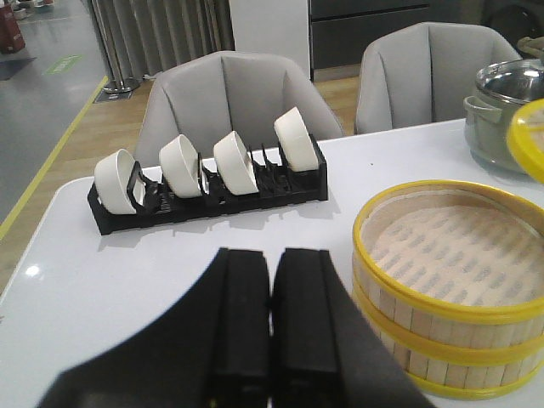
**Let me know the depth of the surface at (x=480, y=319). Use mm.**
363 mm.

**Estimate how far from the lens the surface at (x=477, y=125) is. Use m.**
It's 0.766 m away.

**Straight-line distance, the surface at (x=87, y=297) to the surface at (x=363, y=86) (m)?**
Looks like 0.782 m.

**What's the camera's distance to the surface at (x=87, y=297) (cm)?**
Looks like 60.3 cm.

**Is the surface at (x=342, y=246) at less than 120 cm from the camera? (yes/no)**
Yes.

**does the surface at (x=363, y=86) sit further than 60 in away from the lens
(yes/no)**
No.

